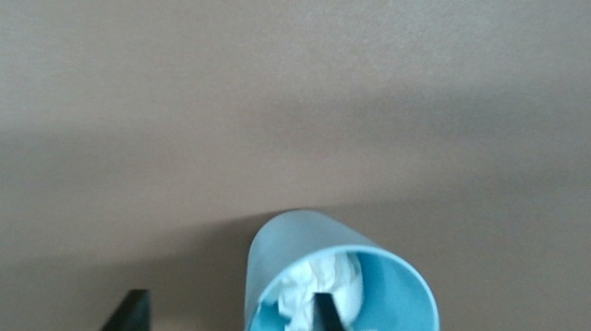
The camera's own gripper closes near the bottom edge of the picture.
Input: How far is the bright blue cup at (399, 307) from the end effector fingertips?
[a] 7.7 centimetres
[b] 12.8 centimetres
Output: [a]
